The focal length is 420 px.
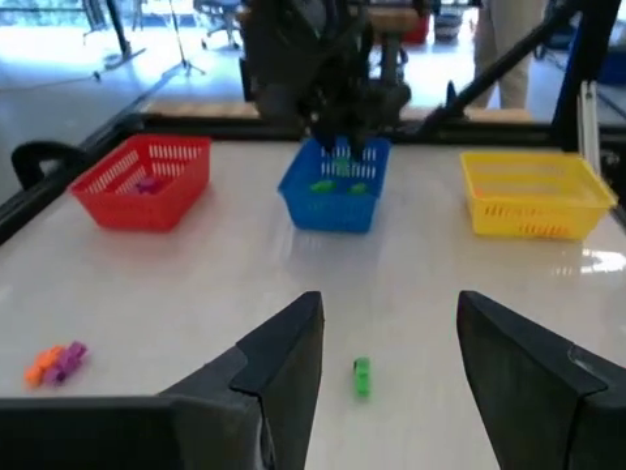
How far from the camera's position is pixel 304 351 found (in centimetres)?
8.4

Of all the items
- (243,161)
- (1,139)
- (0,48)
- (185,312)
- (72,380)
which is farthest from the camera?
(0,48)

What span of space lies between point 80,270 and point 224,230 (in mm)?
158

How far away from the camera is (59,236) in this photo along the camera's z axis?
52.7 cm

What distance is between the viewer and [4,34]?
5.521 metres

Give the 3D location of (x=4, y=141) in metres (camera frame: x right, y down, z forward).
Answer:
(-1.998, -0.607, 2.921)

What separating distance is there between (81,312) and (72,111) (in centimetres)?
344.6

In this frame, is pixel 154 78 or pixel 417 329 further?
pixel 154 78

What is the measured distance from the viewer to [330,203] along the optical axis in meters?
0.469

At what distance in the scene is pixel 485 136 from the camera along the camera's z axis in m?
0.668

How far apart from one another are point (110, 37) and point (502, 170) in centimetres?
538.2

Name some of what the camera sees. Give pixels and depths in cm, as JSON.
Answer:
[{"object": "small green trinket", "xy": [363, 379], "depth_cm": 32.7}]

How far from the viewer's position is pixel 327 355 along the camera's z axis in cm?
36.2

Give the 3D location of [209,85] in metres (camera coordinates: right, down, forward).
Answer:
(-0.865, -1.262, 3.664)

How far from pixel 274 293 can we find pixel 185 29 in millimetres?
4823

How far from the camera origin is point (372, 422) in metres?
0.311

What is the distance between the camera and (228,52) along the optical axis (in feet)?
14.944

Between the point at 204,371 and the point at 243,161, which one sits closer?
the point at 204,371
